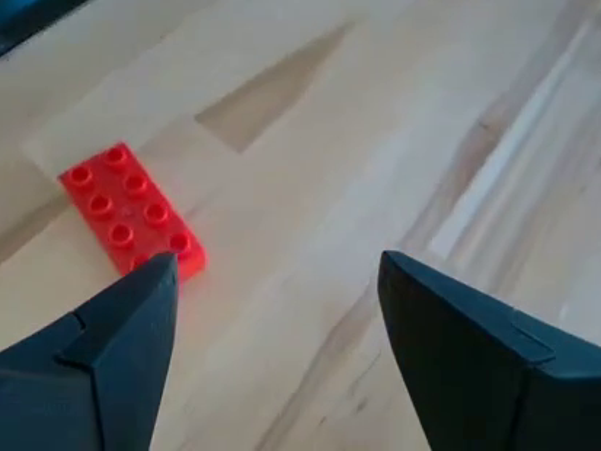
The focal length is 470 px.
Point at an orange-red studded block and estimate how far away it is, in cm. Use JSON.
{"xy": [121, 202], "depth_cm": 19.0}
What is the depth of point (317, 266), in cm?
20.3
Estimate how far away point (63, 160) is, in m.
0.220
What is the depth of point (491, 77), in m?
0.265
